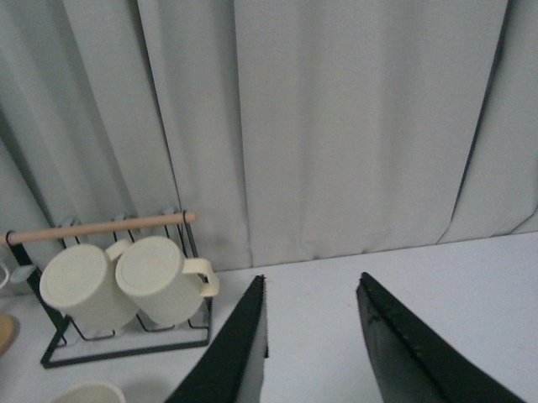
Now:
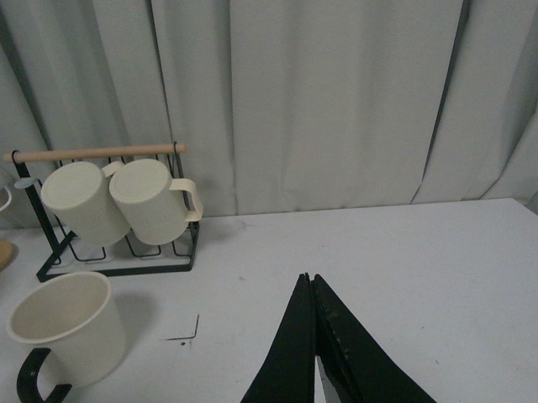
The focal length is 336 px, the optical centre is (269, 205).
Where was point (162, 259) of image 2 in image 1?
[176, 331]
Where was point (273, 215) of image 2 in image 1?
[292, 265]
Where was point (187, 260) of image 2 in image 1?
[204, 333]
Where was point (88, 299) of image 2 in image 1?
out of view
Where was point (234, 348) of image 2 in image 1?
out of view
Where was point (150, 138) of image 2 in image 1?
[156, 201]
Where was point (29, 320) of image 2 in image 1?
out of view
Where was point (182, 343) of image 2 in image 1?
out of view
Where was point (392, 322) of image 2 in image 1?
out of view
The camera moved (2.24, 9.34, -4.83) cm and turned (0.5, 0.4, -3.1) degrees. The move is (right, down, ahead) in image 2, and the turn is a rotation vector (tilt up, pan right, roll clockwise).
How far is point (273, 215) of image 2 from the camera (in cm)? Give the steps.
In image 1: (292, 265)
Lens distortion: small
With the camera's turn undone = (292, 265) rotated by (-0.5, -0.4, 3.1) degrees = (286, 269)
Shift in y = 269 - 215 = 54 px
Pixels from centre = 269 - 205 = 64 px
Depth = (focal length × move down - pixels from centre × move ahead) / shift = (336 × 9.34 - 64 × (-4.83)) / 54 = (3138.24 - (-309.12)) / 54 = 3447.36 / 54 = 63.8 cm
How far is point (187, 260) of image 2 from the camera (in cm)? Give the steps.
In image 1: (204, 333)
Lens distortion: small
With the camera's turn undone = (204, 333) rotated by (-0.5, -0.4, 3.1) degrees = (194, 333)
Shift in y = 333 - 260 = 73 px
Pixels from centre = 333 - 205 = 128 px
Depth = (focal length × move down - pixels from centre × move ahead) / shift = (336 × 9.34 - 128 × (-4.83)) / 73 = (3138.24 - (-618.24)) / 73 = 3756.48 / 73 = 51.5 cm
